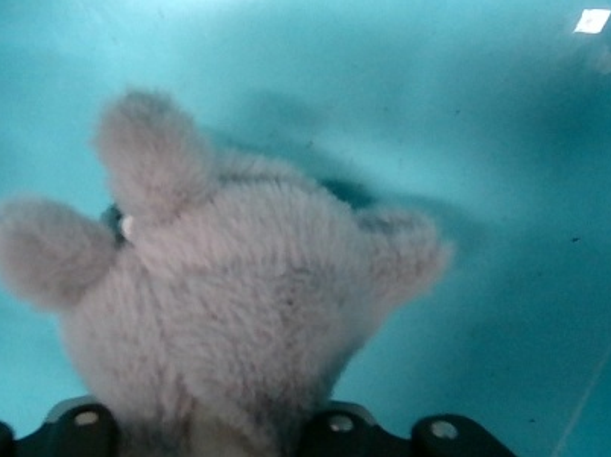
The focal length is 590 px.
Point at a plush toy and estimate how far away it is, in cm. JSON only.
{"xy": [216, 302], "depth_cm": 10.6}
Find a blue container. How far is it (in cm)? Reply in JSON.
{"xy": [456, 8], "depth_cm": 15.3}
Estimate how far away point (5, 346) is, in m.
0.201
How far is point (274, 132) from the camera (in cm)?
16.7
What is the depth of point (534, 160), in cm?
16.3
